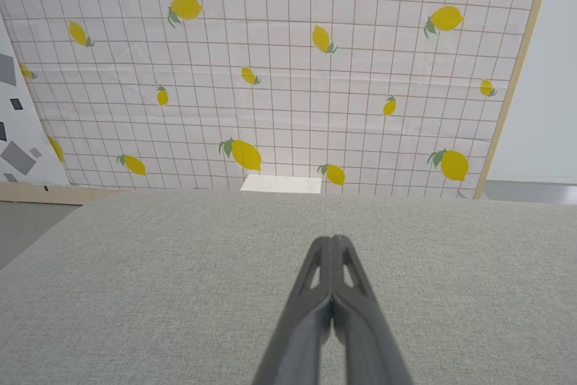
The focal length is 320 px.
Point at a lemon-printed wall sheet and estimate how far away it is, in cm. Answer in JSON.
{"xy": [201, 91], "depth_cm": 82.2}
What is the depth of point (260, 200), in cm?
41.2
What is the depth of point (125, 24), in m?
0.741
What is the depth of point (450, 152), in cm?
88.0
